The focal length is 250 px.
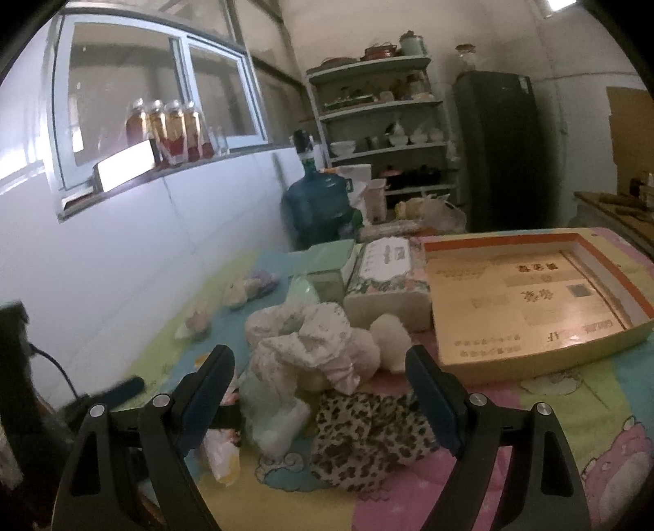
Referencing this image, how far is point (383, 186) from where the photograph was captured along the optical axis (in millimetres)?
1352

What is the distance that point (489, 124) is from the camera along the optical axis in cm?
119.7

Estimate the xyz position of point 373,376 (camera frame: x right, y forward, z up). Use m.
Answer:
(0.046, 0.212, -0.087)

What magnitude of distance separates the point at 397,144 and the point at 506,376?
1894 mm

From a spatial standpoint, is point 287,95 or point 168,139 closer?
point 168,139

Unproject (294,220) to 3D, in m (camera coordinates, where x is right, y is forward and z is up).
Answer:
(-0.114, 1.048, 0.252)

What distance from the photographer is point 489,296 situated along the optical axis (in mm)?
251

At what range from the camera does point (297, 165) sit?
123.2 cm

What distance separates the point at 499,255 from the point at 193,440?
1.337 ft

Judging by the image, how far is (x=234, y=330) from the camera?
333 mm

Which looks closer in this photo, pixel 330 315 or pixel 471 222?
pixel 330 315

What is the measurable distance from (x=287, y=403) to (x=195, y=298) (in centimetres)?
37.5

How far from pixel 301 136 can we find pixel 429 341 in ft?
3.074

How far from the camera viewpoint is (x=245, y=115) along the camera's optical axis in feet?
3.163

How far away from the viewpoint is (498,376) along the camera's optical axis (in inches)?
6.07

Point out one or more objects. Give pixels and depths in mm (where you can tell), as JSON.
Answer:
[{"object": "pale green pack", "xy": [327, 266], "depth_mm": 278}, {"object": "pastel play mat", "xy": [564, 413]}, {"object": "blue water jug", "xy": [321, 204]}, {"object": "crumpled white printed cloth", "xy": [303, 351], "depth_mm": 158}, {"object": "fluffy white ball", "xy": [393, 339], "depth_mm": 205}, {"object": "floral tissue box", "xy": [386, 282], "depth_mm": 236}]

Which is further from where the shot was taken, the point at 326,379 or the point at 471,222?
the point at 471,222

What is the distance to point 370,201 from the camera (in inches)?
53.41
